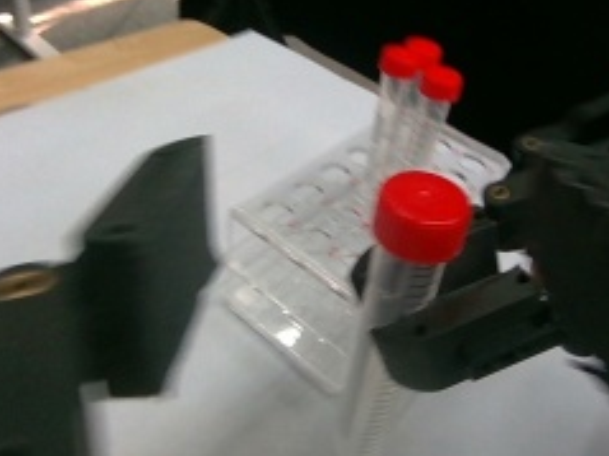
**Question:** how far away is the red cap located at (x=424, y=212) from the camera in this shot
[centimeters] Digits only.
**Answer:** 11.7

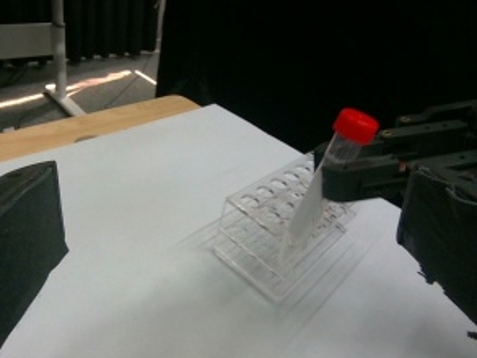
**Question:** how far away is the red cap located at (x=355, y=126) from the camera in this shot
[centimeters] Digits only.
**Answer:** 18.5

